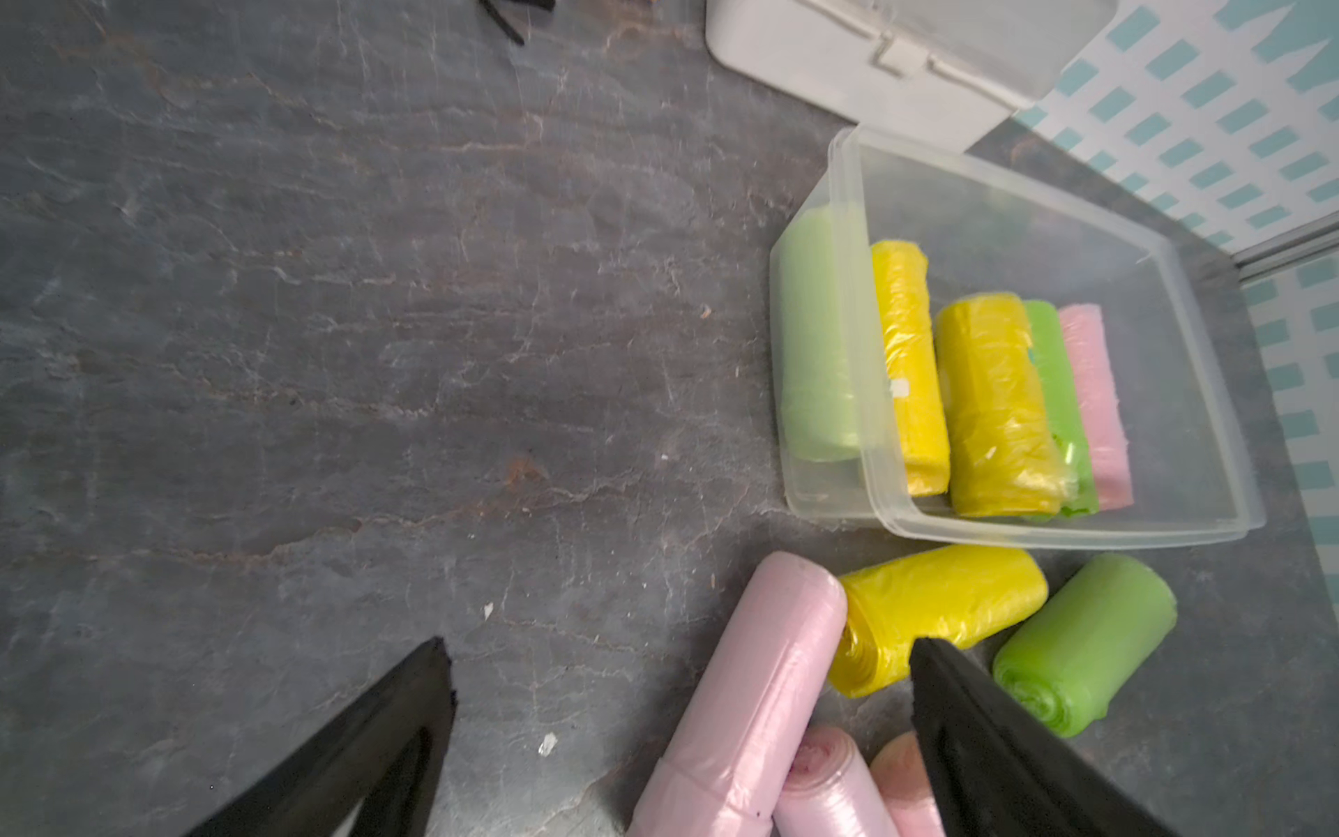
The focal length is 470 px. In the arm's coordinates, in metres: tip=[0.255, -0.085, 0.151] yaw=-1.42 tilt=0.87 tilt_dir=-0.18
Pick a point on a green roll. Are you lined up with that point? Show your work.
Green roll: pixel (1043, 318)
Spot straight below the gripper: (567, 622)
Gap right in the picture ≈ 0.312 m
Gap up in the picture ≈ 0.181 m
Picture right, in the arm's axes = (cos(yaw), sin(yaw)) = (cos(-1.42), sin(-1.42)) = (0.150, -0.989)
Picture up, in the arm's axes = (-sin(yaw), cos(yaw)) = (0.989, 0.150)
Move = gap right · picture right + gap up · picture up = 0.312 · (0.150, -0.989) + 0.181 · (0.989, 0.150) = (0.226, -0.281) m
Target = tip + move = (0.255, -0.085) + (0.226, -0.281) = (0.481, -0.366) m
Length of the move = √(0.226² + (-0.281)²) = 0.361 m
Lined up (within 0.02 m)? 0.361 ≥ 0.02, so no
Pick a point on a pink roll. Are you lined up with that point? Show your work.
Pink roll: pixel (713, 789)
Spot straight below the gripper: (567, 622)
Gap right in the picture ≈ 0.052 m
Gap up in the picture ≈ -0.054 m
Picture right, in the arm's axes = (cos(yaw), sin(yaw)) = (cos(-1.42), sin(-1.42)) = (0.150, -0.989)
Picture up, in the arm's axes = (-sin(yaw), cos(yaw)) = (0.989, 0.150)
Move = gap right · picture right + gap up · picture up = 0.052 · (0.150, -0.989) + (-0.054) · (0.989, 0.150) = (-0.046, -0.060) m
Target = tip + move = (0.255, -0.085) + (-0.046, -0.060) = (0.209, -0.145) m
Length of the move = √((-0.046)² + (-0.060)²) = 0.076 m
Lined up (within 0.02 m)? 0.076 ≥ 0.02, so no
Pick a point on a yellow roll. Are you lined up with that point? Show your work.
Yellow roll: pixel (899, 259)
Spot straight below the gripper: (567, 622)
Gap right in the picture ≈ 0.175 m
Gap up in the picture ≈ 0.189 m
Picture right, in the arm's axes = (cos(yaw), sin(yaw)) = (cos(-1.42), sin(-1.42)) = (0.150, -0.989)
Picture up, in the arm's axes = (-sin(yaw), cos(yaw)) = (0.989, 0.150)
Move = gap right · picture right + gap up · picture up = 0.175 · (0.150, -0.989) + 0.189 · (0.989, 0.150) = (0.213, -0.145) m
Target = tip + move = (0.255, -0.085) + (0.213, -0.145) = (0.468, -0.230) m
Length of the move = √(0.213² + (-0.145)²) = 0.258 m
Lined up (within 0.02 m)? 0.258 ≥ 0.02, so no
